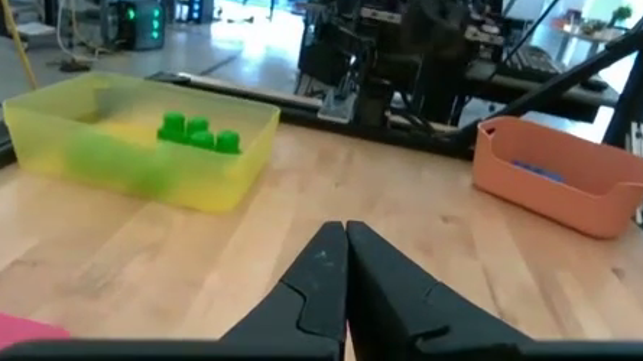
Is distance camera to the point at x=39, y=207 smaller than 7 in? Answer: no
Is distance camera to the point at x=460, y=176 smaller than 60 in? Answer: yes
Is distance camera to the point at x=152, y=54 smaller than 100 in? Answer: no
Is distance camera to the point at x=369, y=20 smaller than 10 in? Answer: no
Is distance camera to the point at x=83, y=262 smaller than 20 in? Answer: yes
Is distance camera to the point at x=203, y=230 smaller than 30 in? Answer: yes
